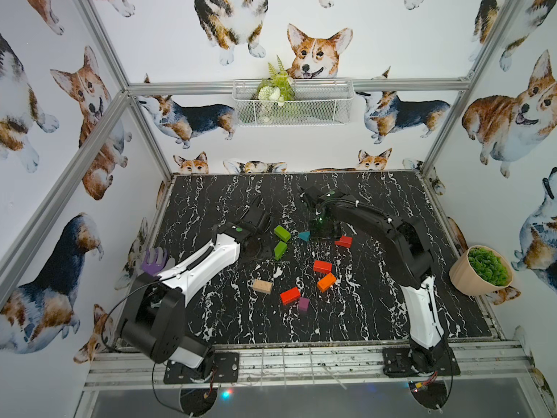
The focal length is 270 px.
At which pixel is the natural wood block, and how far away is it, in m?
(264, 286), 0.877 m
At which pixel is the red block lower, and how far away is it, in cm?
(288, 297), 85.6 cm
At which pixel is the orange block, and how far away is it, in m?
(327, 282), 0.888 m
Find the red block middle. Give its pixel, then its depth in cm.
(320, 267), 92.3 cm
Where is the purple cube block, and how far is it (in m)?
(304, 302), 0.862 m
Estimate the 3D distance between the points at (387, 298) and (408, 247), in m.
0.357
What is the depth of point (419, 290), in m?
0.583
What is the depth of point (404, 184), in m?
1.210
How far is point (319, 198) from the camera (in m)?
0.730
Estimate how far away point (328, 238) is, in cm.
85.1
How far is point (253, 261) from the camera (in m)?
0.767
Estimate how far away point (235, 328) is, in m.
0.824
